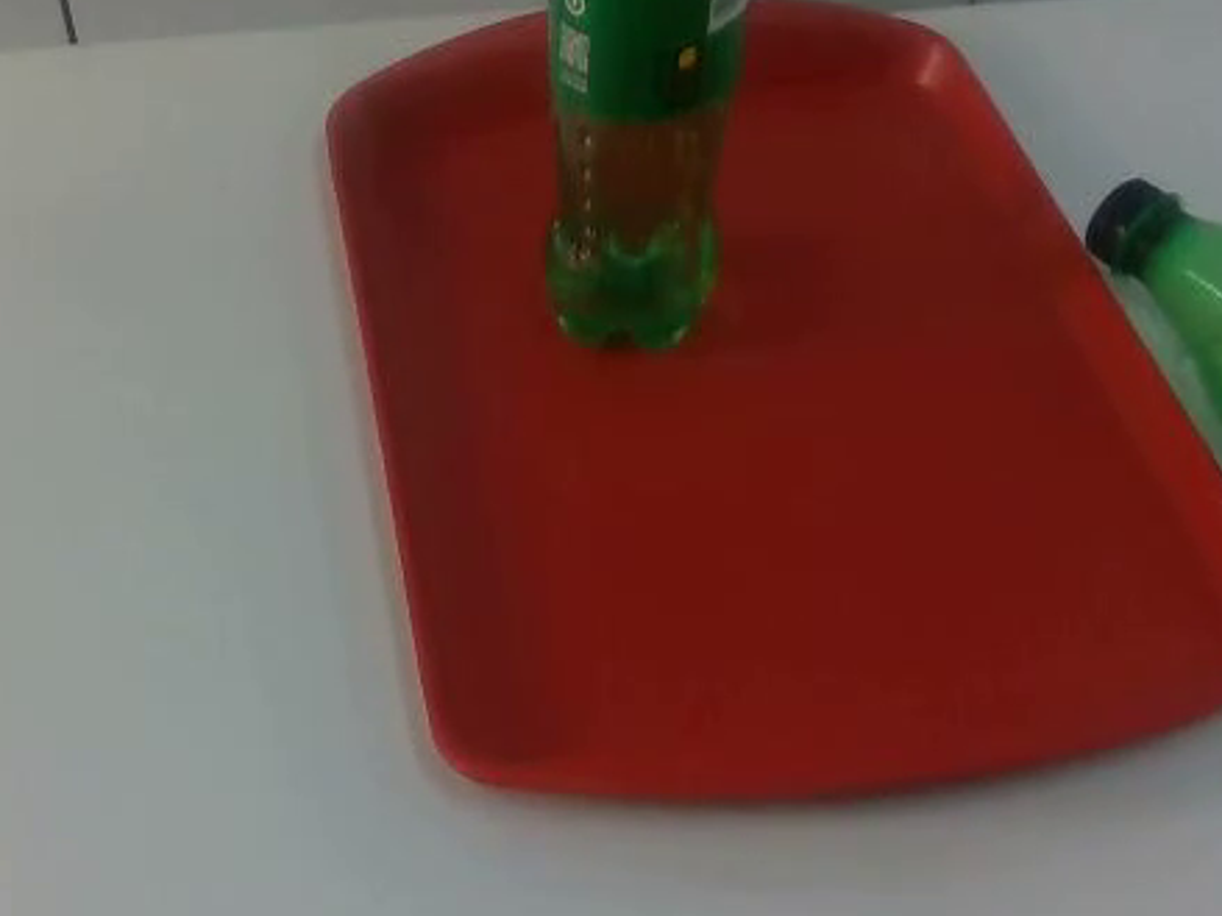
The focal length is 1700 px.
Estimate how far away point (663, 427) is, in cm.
56.6
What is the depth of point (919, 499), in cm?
54.2
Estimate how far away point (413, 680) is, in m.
0.501
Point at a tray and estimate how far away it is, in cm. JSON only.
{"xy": [875, 563], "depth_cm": 52.5}
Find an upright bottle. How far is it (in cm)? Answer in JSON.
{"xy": [638, 143], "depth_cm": 52.3}
